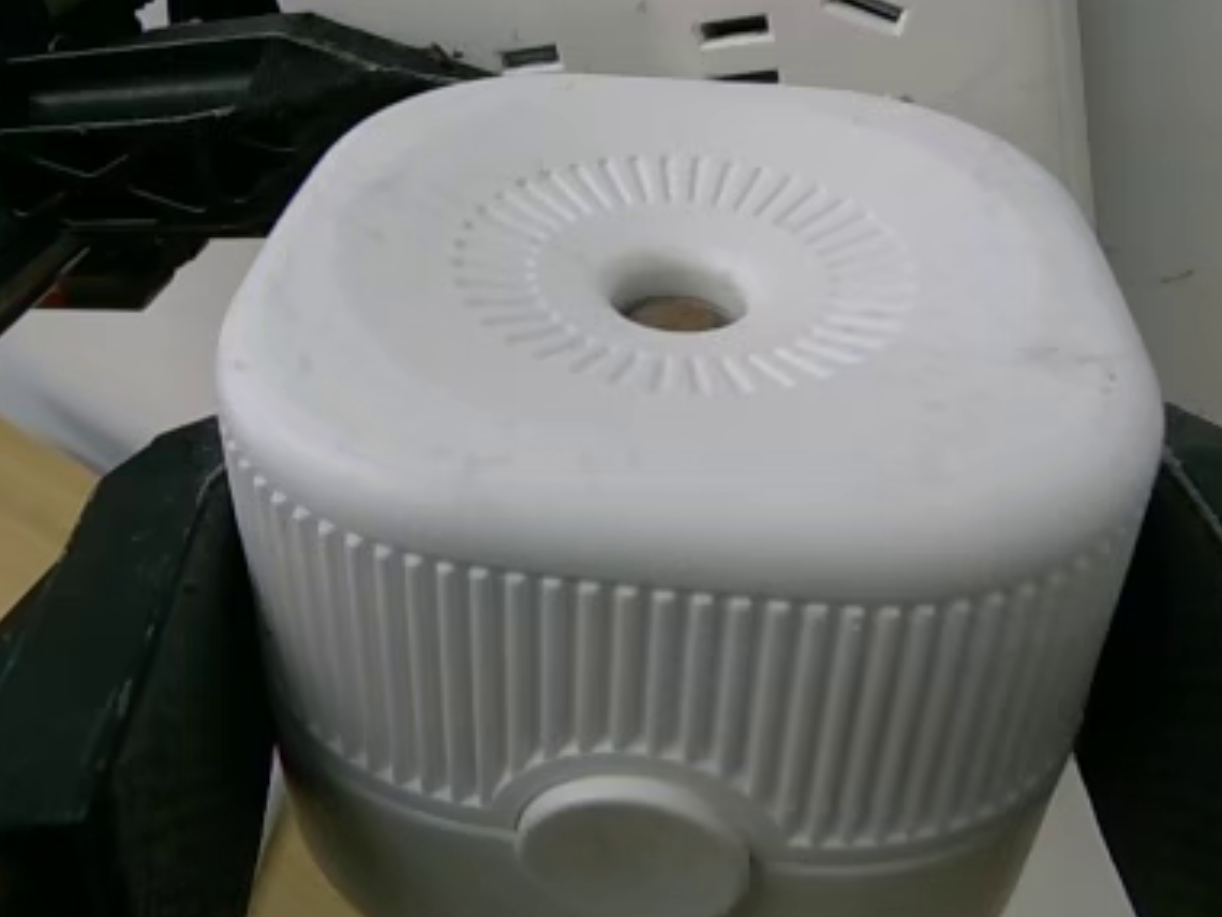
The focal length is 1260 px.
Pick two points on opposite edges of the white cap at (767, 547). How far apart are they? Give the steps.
Physical size ≈ 5.0 cm
Opposite edges: (237, 481), (1118, 591)
Size in the image = √((1118 - 237)² + (591 - 481)²) = 888 px
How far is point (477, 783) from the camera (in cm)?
7.1
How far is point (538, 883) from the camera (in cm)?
7.2
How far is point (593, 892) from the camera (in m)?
0.072
